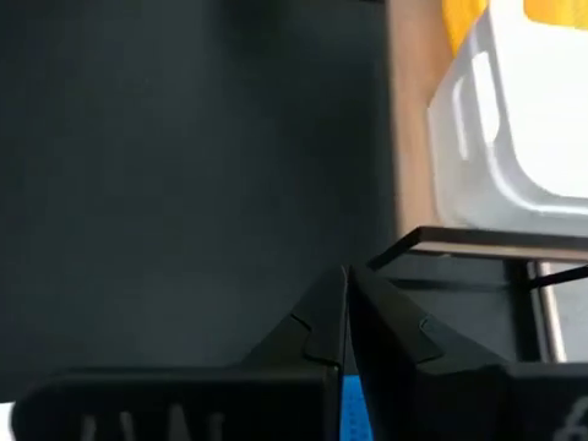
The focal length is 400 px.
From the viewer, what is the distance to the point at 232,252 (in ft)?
1.35

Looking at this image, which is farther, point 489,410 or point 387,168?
point 387,168

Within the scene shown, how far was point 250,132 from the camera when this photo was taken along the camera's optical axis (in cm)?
45.9

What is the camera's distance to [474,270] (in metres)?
0.44

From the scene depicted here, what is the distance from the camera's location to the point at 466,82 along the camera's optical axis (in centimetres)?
24.7

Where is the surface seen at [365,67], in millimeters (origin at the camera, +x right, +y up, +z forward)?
(93, 196, 509)

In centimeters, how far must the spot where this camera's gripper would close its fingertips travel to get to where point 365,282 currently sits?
1.7

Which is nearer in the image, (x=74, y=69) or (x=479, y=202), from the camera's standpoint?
(x=479, y=202)

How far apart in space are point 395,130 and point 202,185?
0.703 feet

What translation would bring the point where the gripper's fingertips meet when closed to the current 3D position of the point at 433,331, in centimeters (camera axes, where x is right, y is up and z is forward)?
(0.7, -0.1, -4.0)

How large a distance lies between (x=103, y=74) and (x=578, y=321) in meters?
0.60

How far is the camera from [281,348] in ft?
0.21

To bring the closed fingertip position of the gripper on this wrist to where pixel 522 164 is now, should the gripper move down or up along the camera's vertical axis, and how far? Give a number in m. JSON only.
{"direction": "up", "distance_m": 0.047}

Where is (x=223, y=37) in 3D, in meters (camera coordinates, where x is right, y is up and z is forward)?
(-0.086, 0.225, 0.495)

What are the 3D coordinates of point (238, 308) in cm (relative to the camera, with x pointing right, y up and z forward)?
(-5.4, -8.6, 39.6)

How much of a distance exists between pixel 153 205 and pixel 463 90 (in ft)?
1.02

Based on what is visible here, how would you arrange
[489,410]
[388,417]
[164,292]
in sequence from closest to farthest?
[489,410] < [388,417] < [164,292]

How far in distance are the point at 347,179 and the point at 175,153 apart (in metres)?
0.19

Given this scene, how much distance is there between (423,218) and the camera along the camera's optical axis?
286 mm

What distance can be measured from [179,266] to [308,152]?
0.617ft

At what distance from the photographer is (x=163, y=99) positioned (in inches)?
18.03

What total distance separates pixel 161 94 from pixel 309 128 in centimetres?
17.2

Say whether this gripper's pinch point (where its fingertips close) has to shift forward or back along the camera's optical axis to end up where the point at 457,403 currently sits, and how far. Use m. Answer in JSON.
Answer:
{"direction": "back", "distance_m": 0.061}

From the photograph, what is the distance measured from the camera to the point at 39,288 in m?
0.38

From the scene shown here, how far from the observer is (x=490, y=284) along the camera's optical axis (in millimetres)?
436

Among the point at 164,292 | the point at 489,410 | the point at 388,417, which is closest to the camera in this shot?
the point at 489,410

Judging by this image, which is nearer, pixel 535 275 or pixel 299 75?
pixel 535 275
